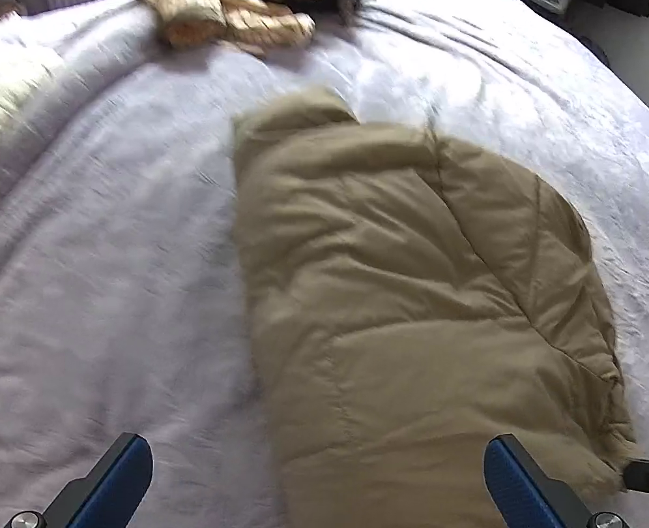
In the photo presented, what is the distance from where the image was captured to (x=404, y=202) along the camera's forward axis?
0.865ft

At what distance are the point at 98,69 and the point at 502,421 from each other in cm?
69.4

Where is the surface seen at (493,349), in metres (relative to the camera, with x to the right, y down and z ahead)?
(0.098, 0.047, 0.214)

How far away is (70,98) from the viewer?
18.94 inches

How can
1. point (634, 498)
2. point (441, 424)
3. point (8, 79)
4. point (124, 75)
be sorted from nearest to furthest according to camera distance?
point (441, 424)
point (634, 498)
point (8, 79)
point (124, 75)

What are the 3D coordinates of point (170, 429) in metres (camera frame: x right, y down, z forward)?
(-0.118, 0.123, 0.273)

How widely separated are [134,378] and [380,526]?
228 mm

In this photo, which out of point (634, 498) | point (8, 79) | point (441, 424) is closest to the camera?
point (441, 424)

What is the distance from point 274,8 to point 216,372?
27.36 inches

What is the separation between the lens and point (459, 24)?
2.695 feet

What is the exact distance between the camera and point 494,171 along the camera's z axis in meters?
0.278

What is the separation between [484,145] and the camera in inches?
20.43

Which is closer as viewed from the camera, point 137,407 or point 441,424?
point 441,424

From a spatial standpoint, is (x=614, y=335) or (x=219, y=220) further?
(x=219, y=220)

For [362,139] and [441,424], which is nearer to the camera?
[441,424]

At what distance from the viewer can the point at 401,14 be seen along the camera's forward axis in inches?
31.47

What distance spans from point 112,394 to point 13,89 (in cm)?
49.9

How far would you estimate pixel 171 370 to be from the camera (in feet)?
1.001

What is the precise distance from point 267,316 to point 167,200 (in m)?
0.243

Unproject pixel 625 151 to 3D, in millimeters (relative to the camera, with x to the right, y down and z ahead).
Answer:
(576, -241, 598)

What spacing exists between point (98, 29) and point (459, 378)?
85.5 centimetres

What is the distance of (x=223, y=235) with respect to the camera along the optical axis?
39.1cm

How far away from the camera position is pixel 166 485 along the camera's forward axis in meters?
0.245
